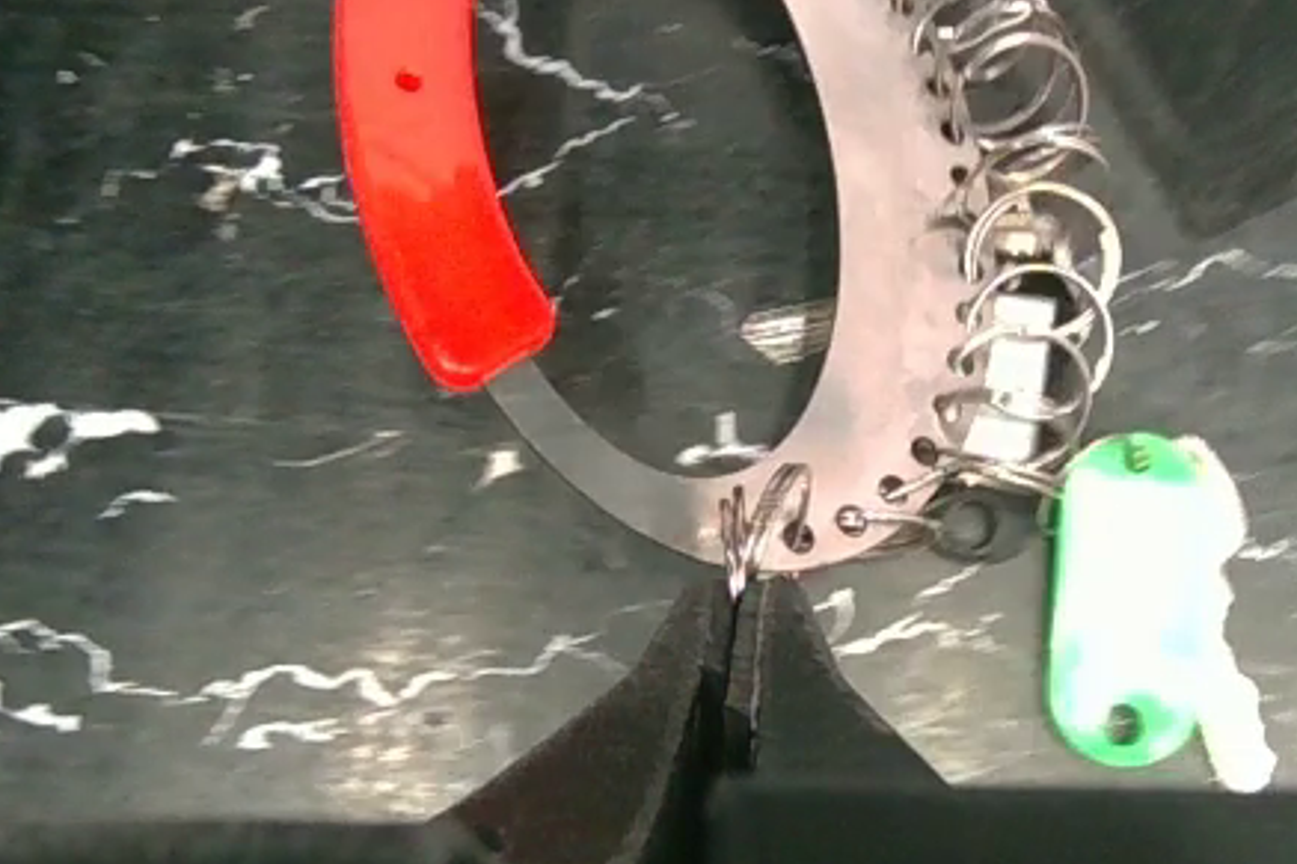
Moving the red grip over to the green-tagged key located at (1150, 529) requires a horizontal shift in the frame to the right.
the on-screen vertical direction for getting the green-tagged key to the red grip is up
